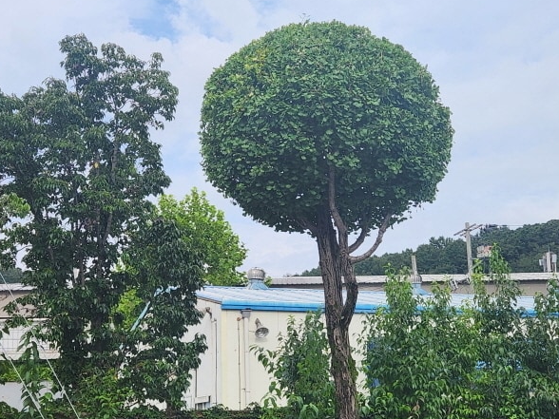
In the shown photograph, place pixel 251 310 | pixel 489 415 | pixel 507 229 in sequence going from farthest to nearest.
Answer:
pixel 507 229, pixel 251 310, pixel 489 415

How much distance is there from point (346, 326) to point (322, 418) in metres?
1.42

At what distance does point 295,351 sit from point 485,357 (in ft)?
8.36

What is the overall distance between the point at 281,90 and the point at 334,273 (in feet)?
6.44

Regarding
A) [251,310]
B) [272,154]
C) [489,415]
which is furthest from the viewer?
[251,310]

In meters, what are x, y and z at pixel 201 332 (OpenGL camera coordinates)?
(-1.56, -2.44, -14.36)

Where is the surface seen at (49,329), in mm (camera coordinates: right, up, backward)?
(-2738, -1432, -8686)

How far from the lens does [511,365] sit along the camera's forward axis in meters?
8.87

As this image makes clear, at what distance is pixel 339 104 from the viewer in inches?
267

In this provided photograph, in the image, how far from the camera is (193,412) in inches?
317

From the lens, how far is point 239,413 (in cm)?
809

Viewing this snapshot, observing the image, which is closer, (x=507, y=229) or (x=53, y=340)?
(x=53, y=340)

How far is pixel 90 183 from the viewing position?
9.12 m

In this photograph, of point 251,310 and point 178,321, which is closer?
point 178,321

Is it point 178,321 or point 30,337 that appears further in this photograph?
point 178,321

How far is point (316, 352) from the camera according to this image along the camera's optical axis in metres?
7.86

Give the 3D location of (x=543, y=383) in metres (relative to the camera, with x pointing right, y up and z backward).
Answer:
(3.19, -2.10, -8.56)

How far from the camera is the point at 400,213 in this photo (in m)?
7.70

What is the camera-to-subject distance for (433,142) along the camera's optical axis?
24.0 ft

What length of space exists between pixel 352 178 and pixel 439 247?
42.3m

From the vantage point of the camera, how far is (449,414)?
8326mm

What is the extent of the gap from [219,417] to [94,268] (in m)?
2.57

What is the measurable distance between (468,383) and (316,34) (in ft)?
14.9
